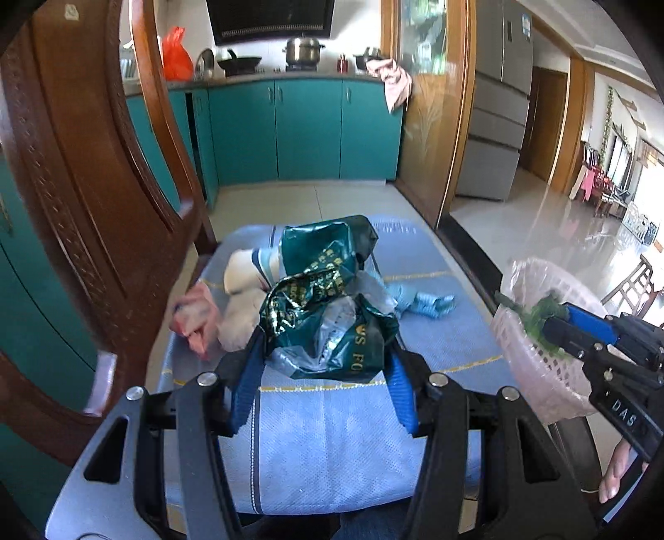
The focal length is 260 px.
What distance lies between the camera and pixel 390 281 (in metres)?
0.35

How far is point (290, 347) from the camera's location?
97 mm

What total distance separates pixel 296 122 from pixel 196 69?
0.92 meters

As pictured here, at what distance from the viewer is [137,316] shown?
18.5 centimetres

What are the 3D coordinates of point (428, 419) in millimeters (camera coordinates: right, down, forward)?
(31, 45, 61)

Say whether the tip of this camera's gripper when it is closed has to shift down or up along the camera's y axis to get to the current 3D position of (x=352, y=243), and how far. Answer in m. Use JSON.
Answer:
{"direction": "up", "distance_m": 0.045}

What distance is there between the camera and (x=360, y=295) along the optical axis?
103 mm

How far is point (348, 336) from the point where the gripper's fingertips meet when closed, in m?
0.04

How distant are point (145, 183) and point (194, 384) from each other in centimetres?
25.5

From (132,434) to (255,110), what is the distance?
1.64 meters

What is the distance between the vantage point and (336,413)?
0.698 feet

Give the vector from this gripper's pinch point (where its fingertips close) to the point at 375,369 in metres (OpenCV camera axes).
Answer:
(0.020, 0.003, -0.042)

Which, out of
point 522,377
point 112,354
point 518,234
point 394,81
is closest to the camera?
point 112,354

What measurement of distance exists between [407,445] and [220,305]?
0.900ft

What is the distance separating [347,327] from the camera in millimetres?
93

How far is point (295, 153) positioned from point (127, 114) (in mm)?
1462

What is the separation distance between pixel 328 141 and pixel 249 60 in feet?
2.66

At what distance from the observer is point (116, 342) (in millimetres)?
148

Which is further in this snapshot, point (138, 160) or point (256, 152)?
point (256, 152)

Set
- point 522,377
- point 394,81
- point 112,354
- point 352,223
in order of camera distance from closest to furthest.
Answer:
point 352,223, point 112,354, point 522,377, point 394,81

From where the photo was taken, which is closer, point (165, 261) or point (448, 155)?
point (165, 261)

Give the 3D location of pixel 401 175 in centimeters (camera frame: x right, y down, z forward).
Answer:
(56.0, -65.2, 165.6)

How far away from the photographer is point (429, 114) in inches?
45.01

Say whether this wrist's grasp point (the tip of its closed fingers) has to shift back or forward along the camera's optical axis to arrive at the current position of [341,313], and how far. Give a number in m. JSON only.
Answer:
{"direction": "back", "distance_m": 0.034}

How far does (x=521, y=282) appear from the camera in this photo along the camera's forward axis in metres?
0.32

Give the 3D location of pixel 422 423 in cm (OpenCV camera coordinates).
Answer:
(2.9, 4.5, 6.0)

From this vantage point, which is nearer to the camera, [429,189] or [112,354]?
[112,354]
